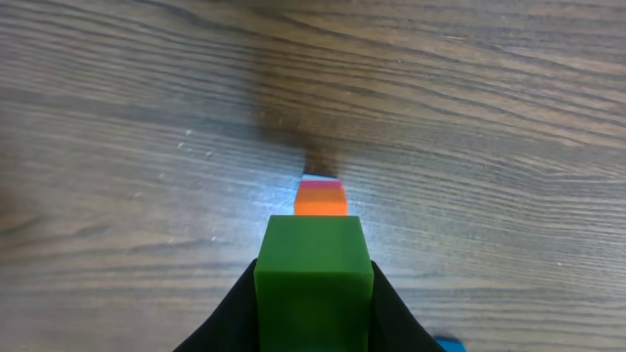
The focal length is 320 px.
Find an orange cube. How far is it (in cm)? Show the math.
Position in the image: (322, 201)
Endpoints: (294, 201), (347, 201)
Span in pixels = 347 − 294 = 53 px
Actual span ≈ 2.7 cm
Depth = focal length × actual span ÷ span in pixels = 320 × 2.7 ÷ 53 = 16.3 cm
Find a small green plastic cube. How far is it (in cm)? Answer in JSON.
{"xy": [313, 256], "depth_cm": 7.7}
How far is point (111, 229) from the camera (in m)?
0.24
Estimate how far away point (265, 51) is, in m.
0.21
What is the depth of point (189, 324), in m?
0.26
